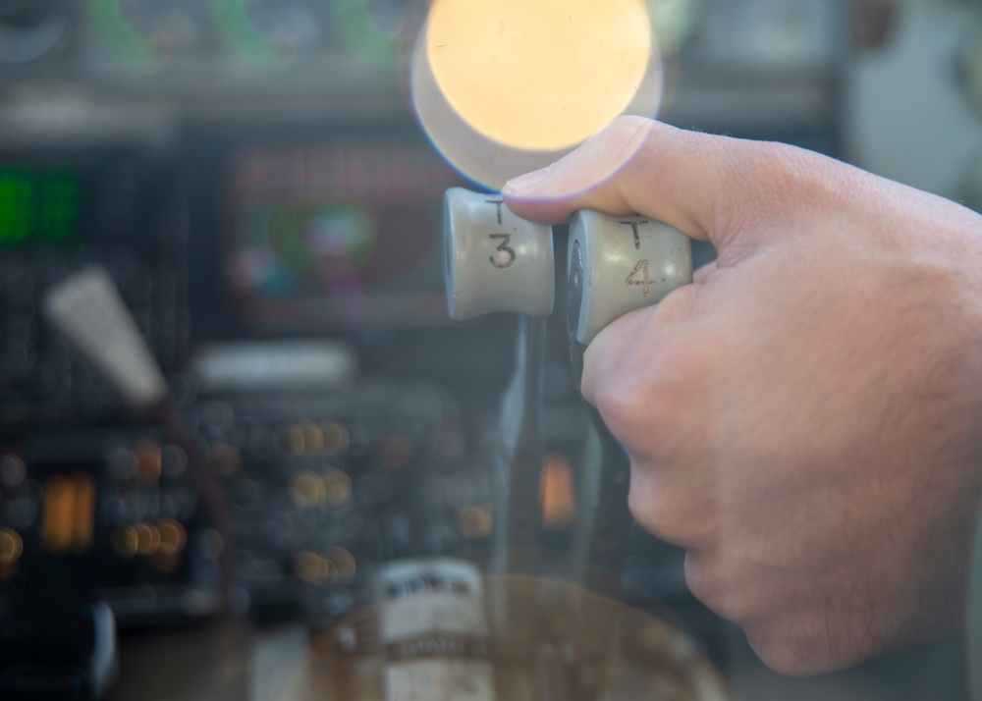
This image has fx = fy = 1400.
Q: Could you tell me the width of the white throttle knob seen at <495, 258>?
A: About 3.7 centimetres
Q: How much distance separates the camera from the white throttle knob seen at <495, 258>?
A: About 42.9 centimetres
